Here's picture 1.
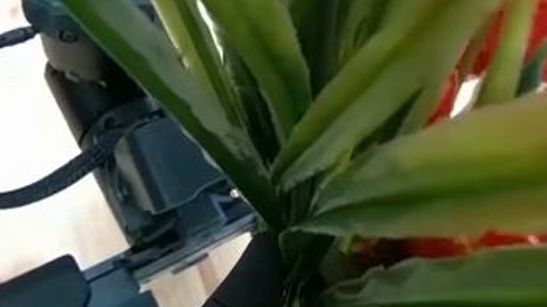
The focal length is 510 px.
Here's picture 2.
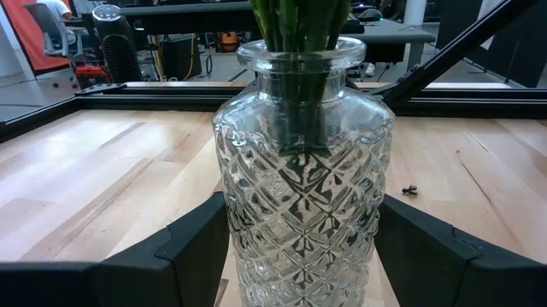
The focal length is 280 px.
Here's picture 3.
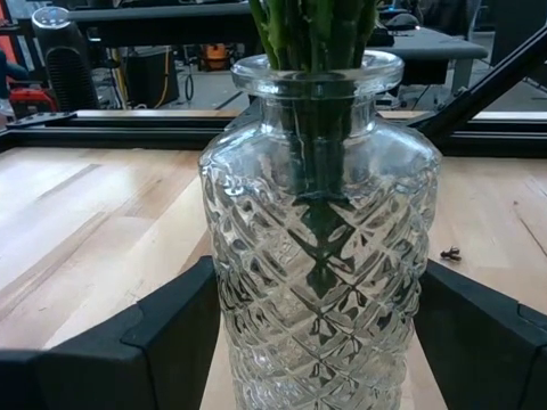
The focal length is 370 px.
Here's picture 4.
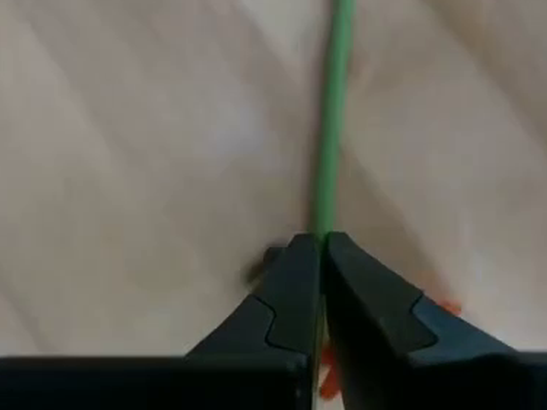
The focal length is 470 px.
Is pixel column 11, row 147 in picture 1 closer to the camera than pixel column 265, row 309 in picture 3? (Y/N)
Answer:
N
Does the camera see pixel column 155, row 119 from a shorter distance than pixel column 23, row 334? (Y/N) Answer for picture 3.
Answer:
N
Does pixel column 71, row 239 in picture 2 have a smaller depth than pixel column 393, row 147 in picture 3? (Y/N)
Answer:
N
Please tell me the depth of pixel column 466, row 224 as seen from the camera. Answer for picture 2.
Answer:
194 mm
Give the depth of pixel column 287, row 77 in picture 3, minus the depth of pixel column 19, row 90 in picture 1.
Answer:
-293 mm
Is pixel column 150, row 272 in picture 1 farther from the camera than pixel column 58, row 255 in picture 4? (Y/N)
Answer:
Y
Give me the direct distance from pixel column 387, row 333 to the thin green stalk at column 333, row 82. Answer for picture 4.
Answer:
58 mm
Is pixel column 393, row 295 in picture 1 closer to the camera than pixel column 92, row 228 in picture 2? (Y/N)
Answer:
Y
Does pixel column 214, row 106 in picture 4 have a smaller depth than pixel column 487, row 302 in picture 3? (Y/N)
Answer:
N
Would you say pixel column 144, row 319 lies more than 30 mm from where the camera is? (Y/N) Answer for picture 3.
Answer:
Y
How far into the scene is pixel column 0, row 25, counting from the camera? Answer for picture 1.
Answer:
390 mm
